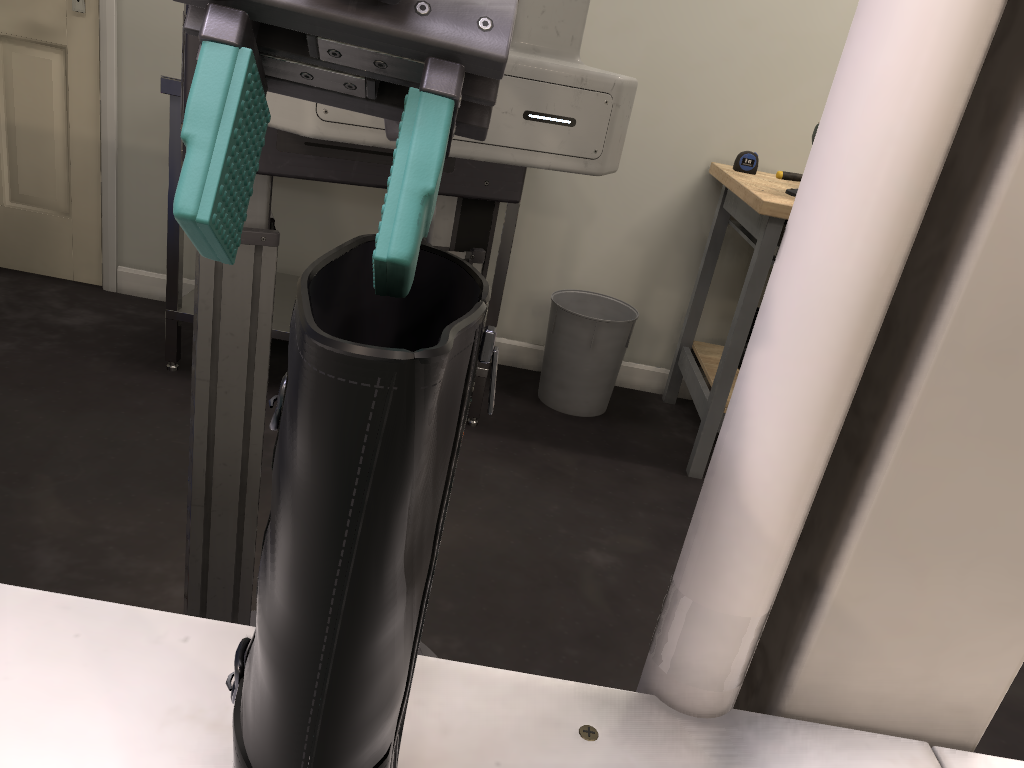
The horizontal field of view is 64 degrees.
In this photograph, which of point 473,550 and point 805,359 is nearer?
point 805,359

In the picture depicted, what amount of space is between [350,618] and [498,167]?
2.465 feet

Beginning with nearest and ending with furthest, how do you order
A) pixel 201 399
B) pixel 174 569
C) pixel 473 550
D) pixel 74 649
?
pixel 74 649 < pixel 201 399 < pixel 174 569 < pixel 473 550

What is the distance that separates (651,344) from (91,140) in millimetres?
2087

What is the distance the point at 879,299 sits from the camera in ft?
1.154

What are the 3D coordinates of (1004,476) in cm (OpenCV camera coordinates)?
(23.7, 4.5, 39.3)

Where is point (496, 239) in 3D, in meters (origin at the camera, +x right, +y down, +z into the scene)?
(-0.055, -0.510, 2.884)

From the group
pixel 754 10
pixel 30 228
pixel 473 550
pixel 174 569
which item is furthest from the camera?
pixel 30 228

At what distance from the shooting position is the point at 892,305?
0.409 metres

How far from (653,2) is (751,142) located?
1.813ft

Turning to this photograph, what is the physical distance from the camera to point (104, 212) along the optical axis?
2.882 metres

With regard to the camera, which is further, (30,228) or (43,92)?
(30,228)

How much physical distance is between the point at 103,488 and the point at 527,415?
4.213 feet

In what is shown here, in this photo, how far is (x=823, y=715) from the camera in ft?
1.494

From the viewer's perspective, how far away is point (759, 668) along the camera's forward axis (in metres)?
0.489

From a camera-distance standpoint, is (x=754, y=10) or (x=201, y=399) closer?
(x=201, y=399)

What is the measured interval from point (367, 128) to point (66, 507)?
4.957ft

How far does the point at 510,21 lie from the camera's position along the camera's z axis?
0.756 ft

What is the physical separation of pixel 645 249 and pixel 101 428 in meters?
1.813

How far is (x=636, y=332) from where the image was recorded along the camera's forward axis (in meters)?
3.002

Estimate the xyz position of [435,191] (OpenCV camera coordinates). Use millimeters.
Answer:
(-22, -55, 234)

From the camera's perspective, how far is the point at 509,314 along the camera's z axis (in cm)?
299.2

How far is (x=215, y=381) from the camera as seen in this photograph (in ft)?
3.093
